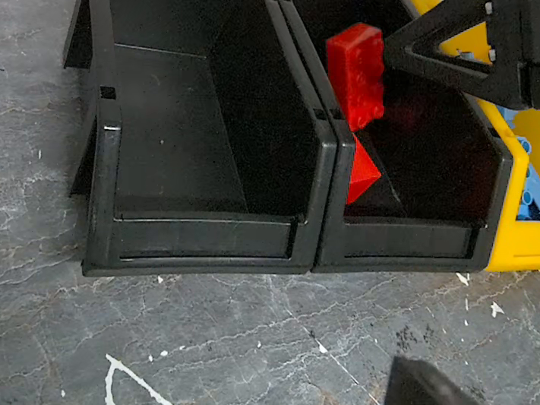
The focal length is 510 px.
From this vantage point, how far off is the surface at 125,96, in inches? Around 12.4 inches
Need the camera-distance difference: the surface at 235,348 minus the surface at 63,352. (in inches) Around 1.8 inches
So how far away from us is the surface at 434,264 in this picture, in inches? Around 13.0 inches
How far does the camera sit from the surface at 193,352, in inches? Around 10.3 inches
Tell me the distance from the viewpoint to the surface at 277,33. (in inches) Around 11.8 inches
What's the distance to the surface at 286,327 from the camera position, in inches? Around 11.7 inches
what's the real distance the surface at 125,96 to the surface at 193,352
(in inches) Around 6.0 inches
